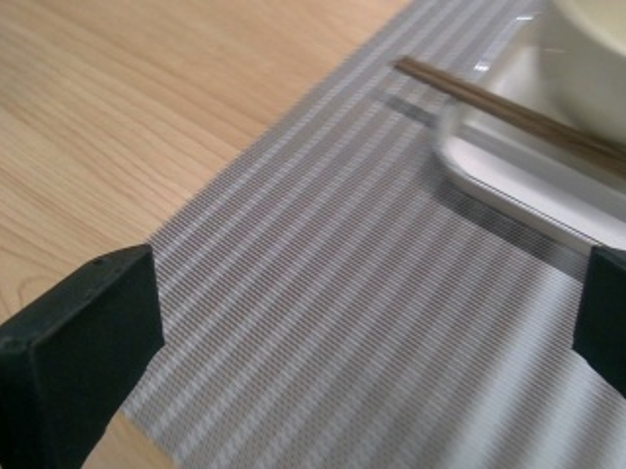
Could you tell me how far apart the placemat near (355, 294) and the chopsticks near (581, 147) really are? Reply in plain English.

I get 12.5 centimeters.

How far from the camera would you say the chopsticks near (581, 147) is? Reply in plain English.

That's 19.0 centimeters.

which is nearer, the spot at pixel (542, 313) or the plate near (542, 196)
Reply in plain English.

That would be the spot at pixel (542, 313).

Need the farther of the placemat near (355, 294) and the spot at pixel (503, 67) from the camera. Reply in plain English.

The spot at pixel (503, 67), it's more distant.

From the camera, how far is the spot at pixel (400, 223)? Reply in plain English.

It's about 19.6 centimeters away.

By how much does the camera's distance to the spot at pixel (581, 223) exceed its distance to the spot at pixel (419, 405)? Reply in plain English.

Roughly 3.5 centimeters farther from the camera.

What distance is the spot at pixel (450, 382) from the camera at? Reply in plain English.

It's roughly 15.9 centimeters from the lens.

